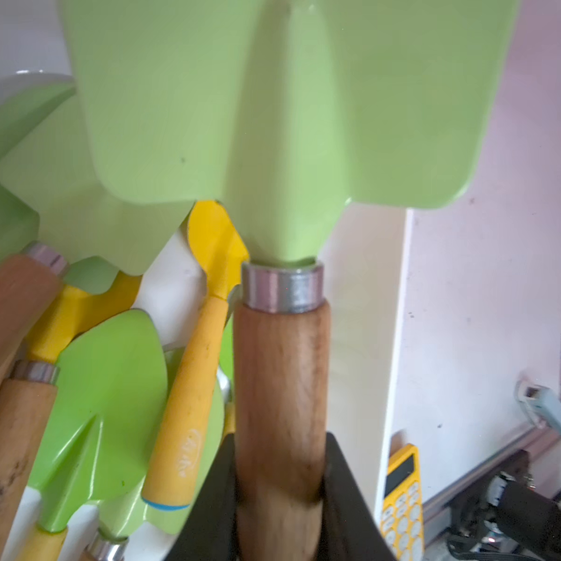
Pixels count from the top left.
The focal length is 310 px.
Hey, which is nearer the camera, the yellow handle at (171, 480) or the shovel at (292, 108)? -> the shovel
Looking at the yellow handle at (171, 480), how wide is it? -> about 2.2 cm
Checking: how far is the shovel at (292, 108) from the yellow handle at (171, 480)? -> about 15.8 cm
